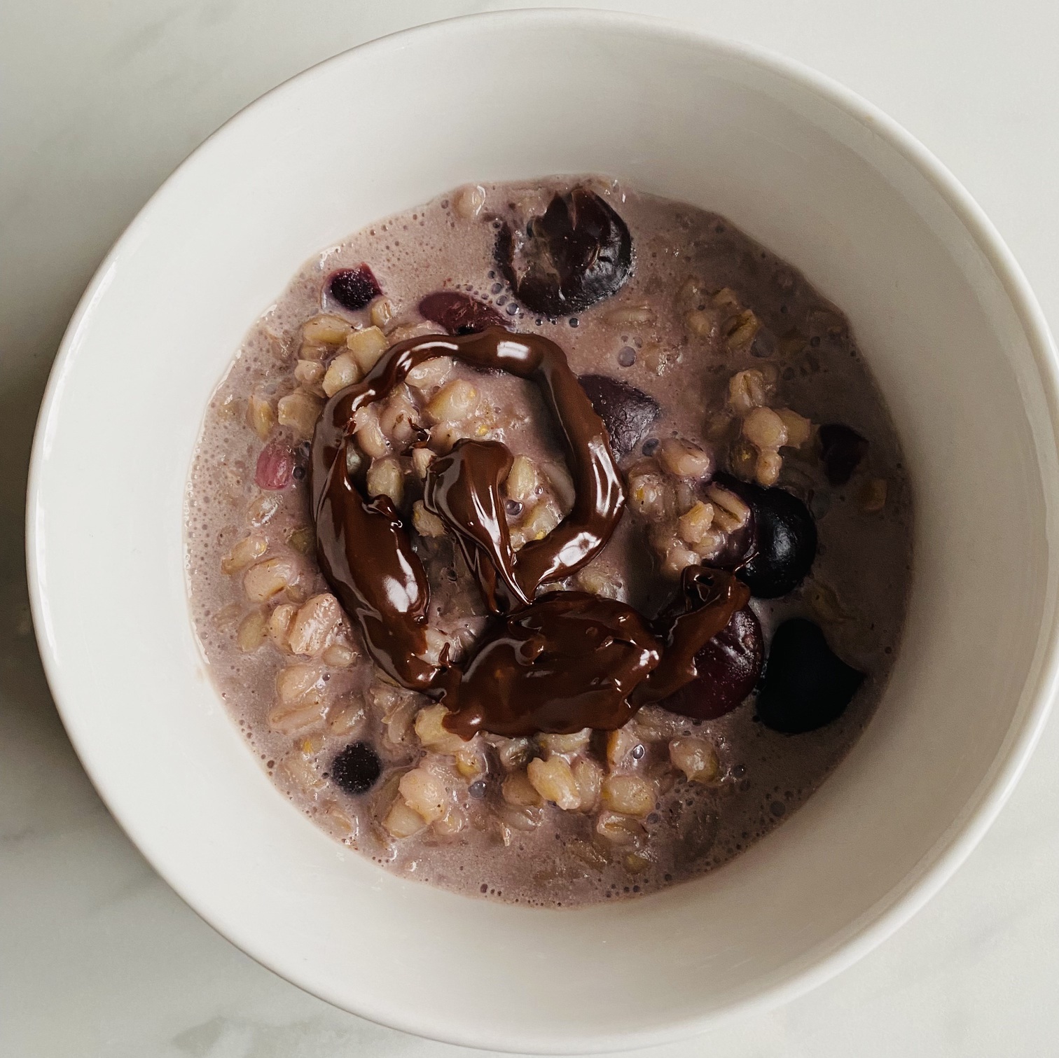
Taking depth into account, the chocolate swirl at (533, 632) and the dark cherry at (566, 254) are 61 mm apart.
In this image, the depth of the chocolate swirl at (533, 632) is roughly 227 mm.
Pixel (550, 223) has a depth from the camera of 242 mm.
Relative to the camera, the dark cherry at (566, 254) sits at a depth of 240 mm.
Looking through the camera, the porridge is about 230 mm away.
